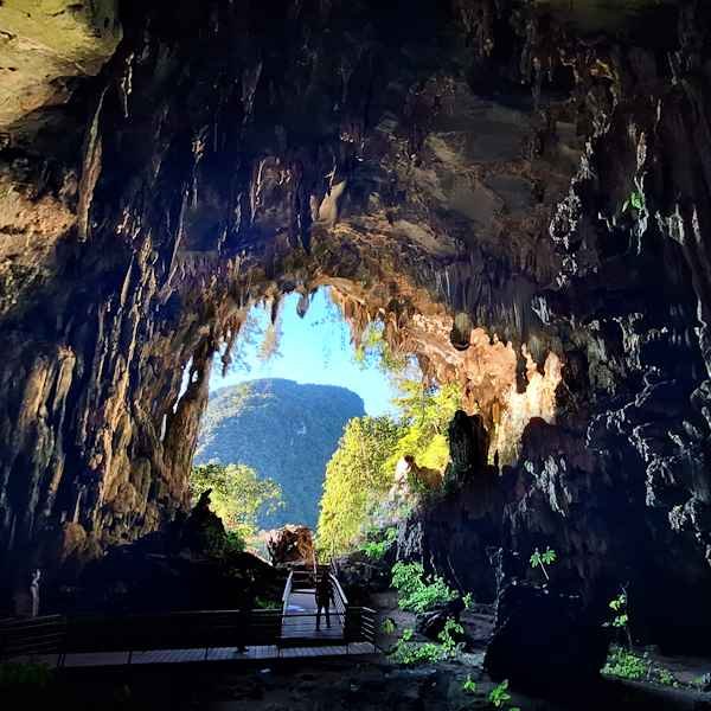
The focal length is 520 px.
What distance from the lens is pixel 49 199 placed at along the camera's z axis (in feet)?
27.0

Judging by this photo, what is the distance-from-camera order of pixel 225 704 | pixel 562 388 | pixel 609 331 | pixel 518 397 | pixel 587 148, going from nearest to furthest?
1. pixel 225 704
2. pixel 587 148
3. pixel 609 331
4. pixel 562 388
5. pixel 518 397

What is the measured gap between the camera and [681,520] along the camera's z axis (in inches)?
378

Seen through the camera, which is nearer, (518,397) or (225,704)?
(225,704)

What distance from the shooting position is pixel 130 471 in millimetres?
14281

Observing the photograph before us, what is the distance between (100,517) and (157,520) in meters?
3.03

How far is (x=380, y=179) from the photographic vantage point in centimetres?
1264

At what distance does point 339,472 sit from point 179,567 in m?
13.5

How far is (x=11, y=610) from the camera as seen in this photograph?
33.4 feet

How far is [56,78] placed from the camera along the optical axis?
6.46 meters

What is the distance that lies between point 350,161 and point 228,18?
4.25m

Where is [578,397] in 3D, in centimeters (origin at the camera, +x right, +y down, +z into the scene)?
(561, 106, 1305)

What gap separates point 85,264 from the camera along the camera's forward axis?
10.2 meters

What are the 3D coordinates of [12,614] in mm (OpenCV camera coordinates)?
(-6691, 5050, 10141)

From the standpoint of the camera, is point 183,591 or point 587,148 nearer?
point 587,148

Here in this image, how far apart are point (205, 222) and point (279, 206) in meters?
1.86

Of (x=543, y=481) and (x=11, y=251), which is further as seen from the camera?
(x=543, y=481)

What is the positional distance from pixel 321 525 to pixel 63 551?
1826 centimetres

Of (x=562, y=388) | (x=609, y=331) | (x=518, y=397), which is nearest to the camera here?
(x=609, y=331)

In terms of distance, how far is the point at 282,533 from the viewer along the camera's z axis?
27.1 metres

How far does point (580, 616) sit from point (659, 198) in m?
7.57

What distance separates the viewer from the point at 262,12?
7.54m

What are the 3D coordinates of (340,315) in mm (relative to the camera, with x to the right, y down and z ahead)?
(-625, -1674, 21922)
